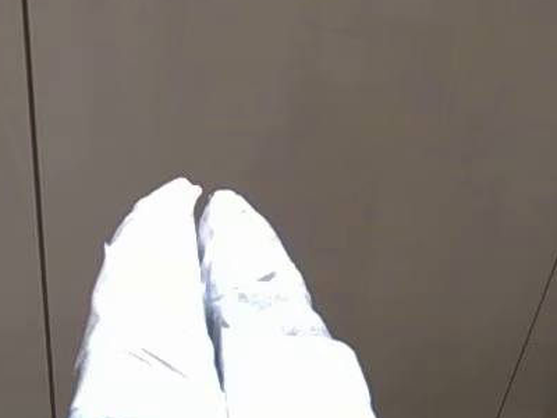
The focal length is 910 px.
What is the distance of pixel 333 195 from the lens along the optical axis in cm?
71.7

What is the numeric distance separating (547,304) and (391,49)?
271mm

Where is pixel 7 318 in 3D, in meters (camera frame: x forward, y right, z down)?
(0.772, -0.240, 0.096)

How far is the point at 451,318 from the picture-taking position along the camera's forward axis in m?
0.790

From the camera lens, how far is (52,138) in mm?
675

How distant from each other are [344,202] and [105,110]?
0.649 ft

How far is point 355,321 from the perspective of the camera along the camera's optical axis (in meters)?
0.787

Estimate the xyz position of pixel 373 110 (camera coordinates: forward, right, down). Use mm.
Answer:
(677, 64, -69)

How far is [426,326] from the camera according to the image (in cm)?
79.5

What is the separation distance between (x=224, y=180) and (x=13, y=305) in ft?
0.737

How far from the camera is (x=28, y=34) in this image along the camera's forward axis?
0.627 m

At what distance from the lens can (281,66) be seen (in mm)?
654

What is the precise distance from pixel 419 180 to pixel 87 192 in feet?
0.834

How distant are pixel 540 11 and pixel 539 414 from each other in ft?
1.271

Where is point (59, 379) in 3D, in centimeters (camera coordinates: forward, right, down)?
(80.9, -20.3, 15.7)

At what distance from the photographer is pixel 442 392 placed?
0.839 m

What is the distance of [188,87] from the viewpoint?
0.658 m

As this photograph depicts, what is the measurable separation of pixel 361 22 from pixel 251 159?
129 mm
